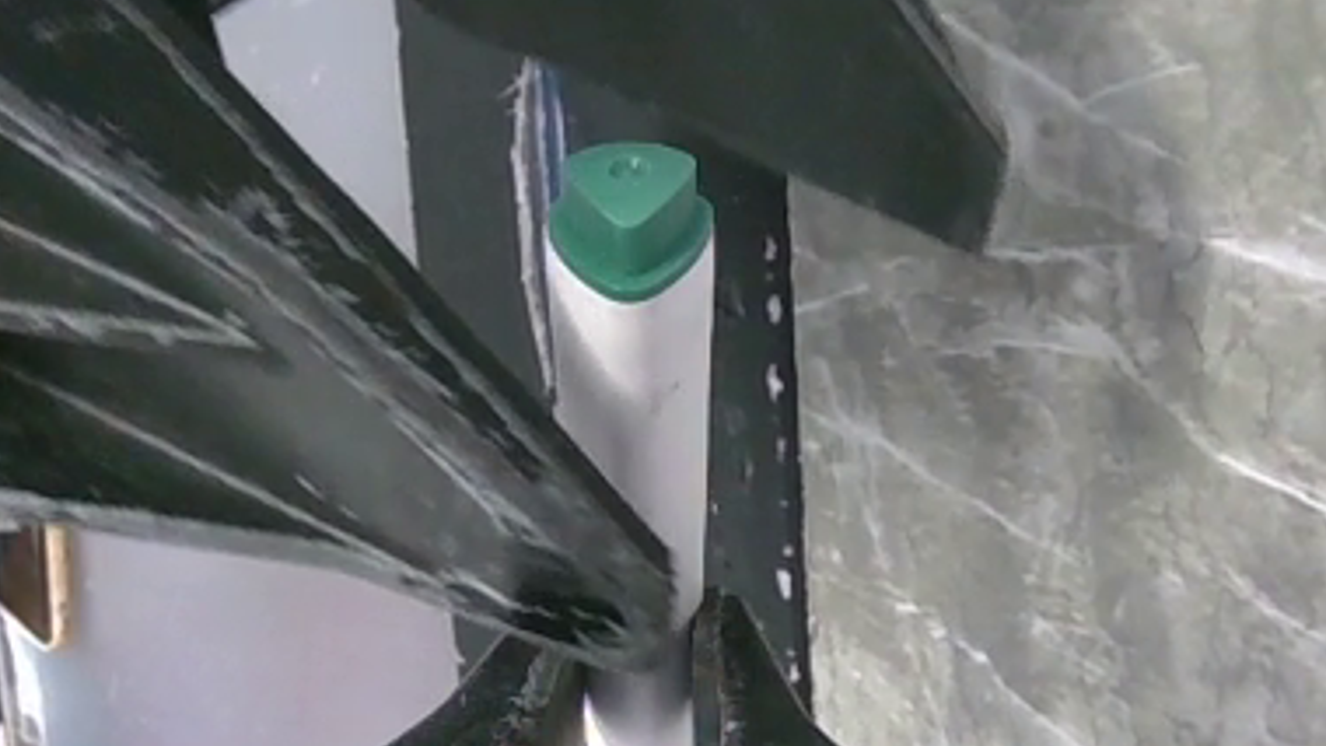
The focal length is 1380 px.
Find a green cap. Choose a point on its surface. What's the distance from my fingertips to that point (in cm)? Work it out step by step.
Where the fingertips would meet: at (638, 625), depth ≈ 14.9 cm
Green cap: at (635, 218), depth ≈ 9.9 cm
Forward = object depth - fingertip depth = 9.9 - 14.9 = -5.0 cm
Right of the fingertips ≈ 0.2 cm
Down from the fingertips ≈ -3.5 cm
Straight-line distance = √(forward² + right² + down²) = √((-5.0)² + 0.2² + (-3.5)²) = 6.1 cm
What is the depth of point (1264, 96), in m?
0.184
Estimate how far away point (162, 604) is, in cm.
50.4
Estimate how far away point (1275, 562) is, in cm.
19.2
